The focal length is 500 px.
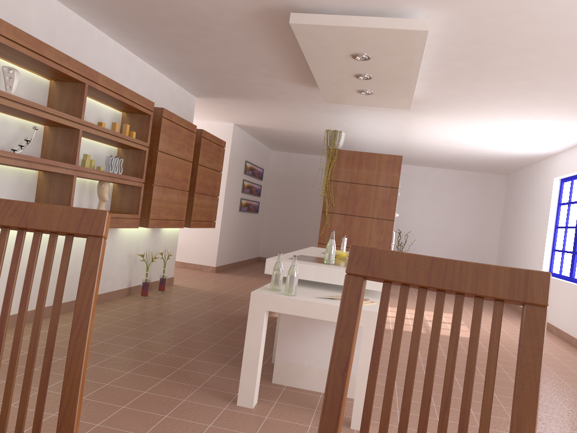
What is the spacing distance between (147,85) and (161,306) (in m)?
2.33

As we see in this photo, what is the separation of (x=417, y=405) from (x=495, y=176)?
8.21m

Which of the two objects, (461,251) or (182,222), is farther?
(461,251)

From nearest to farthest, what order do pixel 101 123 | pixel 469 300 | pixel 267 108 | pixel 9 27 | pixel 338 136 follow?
pixel 9 27 < pixel 101 123 < pixel 338 136 < pixel 267 108 < pixel 469 300

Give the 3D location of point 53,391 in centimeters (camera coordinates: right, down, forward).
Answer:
(-126, 94, 269)

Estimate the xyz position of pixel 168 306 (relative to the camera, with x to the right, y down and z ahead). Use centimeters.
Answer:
(-124, 94, 519)

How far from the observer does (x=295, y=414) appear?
280 centimetres

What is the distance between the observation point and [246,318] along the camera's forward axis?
16.7 ft

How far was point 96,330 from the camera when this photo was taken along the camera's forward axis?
397cm

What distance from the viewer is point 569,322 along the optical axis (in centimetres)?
613

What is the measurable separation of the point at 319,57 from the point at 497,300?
3.38m

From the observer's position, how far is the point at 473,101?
201 inches

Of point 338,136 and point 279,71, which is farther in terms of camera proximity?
point 338,136

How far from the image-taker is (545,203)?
25.1ft

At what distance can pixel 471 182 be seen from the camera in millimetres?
10442

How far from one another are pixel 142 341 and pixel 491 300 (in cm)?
341

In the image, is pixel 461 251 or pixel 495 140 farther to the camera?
pixel 461 251

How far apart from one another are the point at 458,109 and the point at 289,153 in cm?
596

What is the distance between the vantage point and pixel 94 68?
14.3ft

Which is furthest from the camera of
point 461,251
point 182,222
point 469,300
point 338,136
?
point 461,251

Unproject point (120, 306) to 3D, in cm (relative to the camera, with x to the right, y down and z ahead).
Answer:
(-166, 89, 493)

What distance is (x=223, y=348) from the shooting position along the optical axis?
12.8 ft

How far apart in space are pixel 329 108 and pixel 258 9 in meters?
2.88
